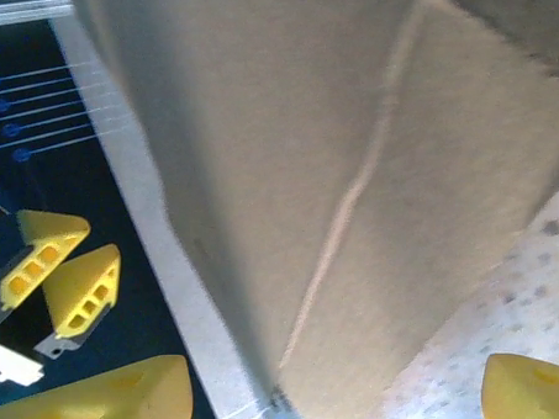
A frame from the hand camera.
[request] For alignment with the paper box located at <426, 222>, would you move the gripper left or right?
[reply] Right, that's it.
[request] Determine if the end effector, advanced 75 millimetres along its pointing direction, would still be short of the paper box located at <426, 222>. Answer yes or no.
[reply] no
